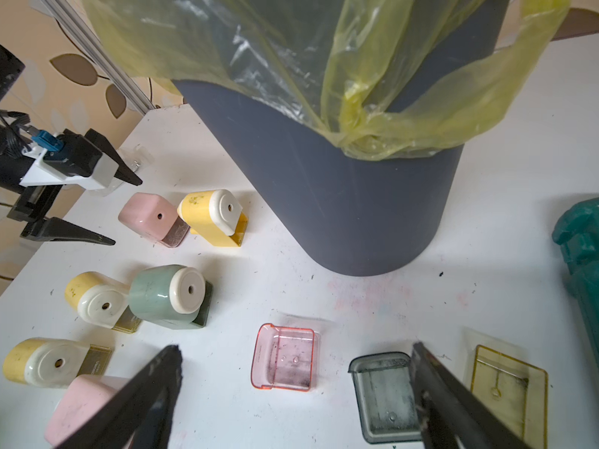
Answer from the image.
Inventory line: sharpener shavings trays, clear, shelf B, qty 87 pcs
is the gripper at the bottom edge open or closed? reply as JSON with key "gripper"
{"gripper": "open"}
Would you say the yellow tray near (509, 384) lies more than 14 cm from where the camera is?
Yes.
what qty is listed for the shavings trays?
87 pcs
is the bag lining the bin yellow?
Yes, it's yellow.
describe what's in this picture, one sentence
A white table holds pastel pencil sharpeners, three see-through trays and a dark grey bin with a plastic liner, with another robot arm at the left and black gripper fingers at the bottom edge.
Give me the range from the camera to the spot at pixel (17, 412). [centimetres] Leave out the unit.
35.9
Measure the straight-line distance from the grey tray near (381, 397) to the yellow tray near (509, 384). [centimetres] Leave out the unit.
10.3
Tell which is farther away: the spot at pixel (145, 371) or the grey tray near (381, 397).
grey tray near (381, 397)
